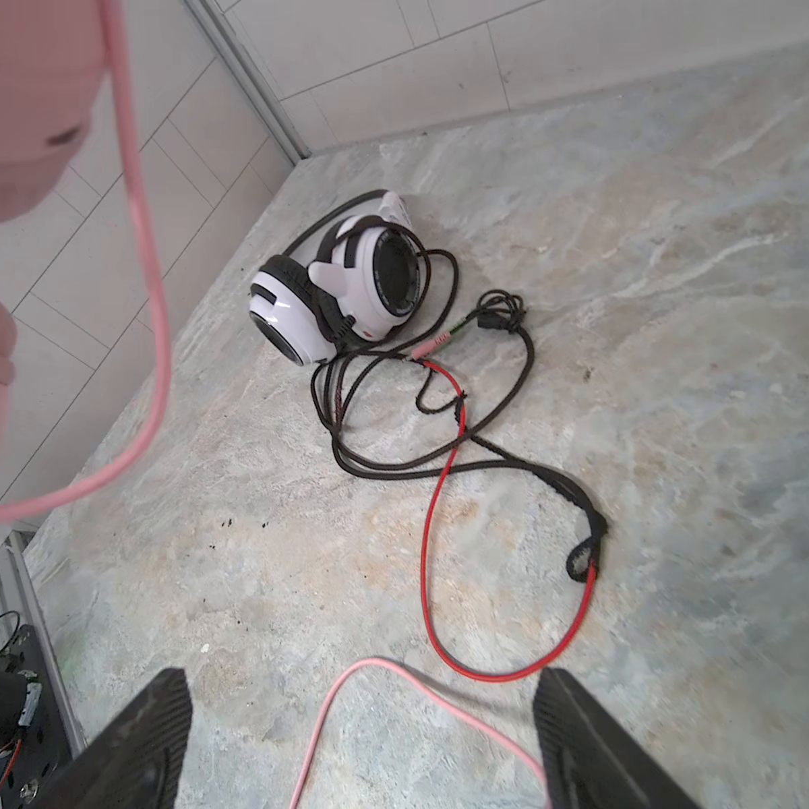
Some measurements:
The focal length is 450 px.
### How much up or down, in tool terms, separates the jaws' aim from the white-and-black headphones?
up: 0.6 cm

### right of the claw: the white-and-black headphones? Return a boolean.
false

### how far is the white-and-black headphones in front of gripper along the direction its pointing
about 31.8 cm

